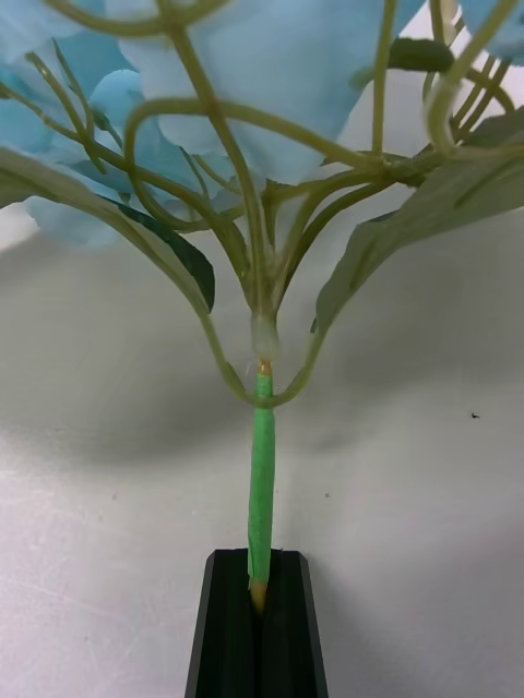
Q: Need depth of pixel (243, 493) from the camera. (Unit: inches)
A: Depth: 4.4 in.
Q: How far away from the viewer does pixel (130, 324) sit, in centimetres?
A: About 12.1 cm.
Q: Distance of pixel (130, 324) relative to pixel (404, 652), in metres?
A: ~0.109 m
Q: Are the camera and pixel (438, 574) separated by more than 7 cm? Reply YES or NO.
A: YES.
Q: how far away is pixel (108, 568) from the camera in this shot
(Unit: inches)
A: Looks like 4.3 in.
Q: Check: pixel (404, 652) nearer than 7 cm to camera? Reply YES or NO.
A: NO.
